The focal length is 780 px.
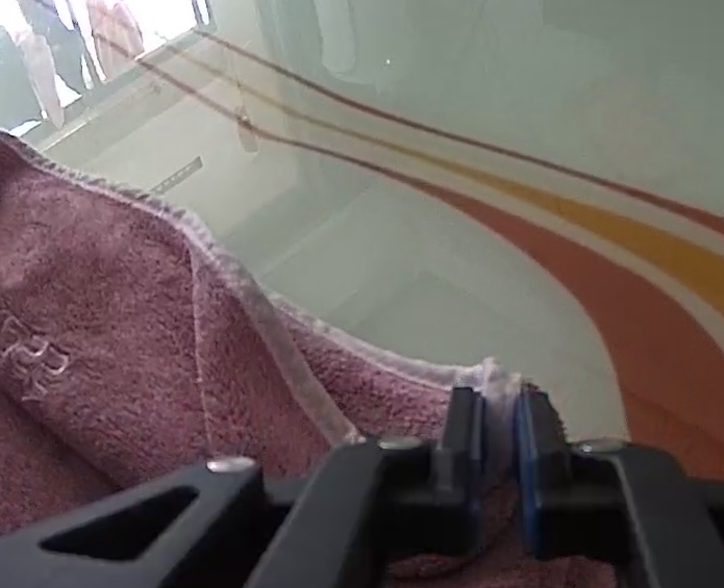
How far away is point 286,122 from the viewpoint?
0.352 m

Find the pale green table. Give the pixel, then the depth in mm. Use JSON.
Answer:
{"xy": [701, 53], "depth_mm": 332}

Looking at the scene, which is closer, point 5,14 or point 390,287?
point 390,287

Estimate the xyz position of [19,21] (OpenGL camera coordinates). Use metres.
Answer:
(-0.264, 0.195, -0.514)

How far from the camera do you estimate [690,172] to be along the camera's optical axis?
280 millimetres

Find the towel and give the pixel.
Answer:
[76, 313]

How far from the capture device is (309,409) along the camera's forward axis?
0.649 feet

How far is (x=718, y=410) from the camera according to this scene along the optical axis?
21.2 centimetres

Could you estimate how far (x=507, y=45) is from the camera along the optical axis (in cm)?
36.2

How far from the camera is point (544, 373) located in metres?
0.235

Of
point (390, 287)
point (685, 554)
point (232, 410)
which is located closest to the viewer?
point (685, 554)

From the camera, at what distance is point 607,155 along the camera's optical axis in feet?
0.971

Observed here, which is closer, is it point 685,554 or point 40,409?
point 685,554

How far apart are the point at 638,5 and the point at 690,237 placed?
175mm

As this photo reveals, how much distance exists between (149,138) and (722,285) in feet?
0.884

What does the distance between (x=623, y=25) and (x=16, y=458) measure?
336 millimetres

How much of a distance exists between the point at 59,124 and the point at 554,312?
291mm

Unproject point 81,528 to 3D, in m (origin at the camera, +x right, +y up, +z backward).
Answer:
(-0.029, -0.024, -0.073)

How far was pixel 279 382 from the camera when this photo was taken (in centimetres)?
20.2
